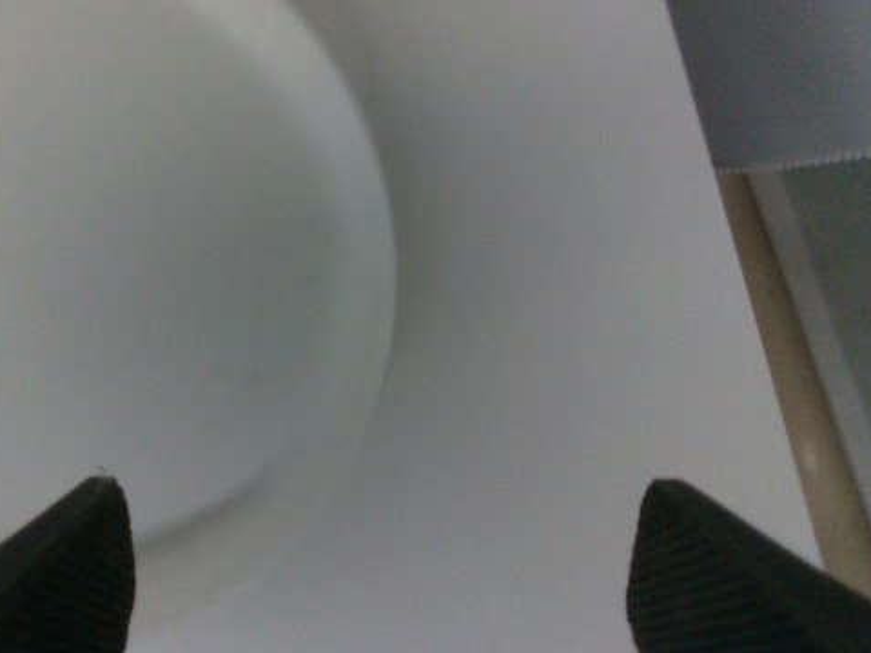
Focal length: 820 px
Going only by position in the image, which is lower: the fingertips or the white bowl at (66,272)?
In the image, the fingertips appear lower than the white bowl at (66,272).
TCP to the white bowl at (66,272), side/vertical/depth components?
That's 7.6 cm to the left, 1.2 cm up and 10.5 cm forward.
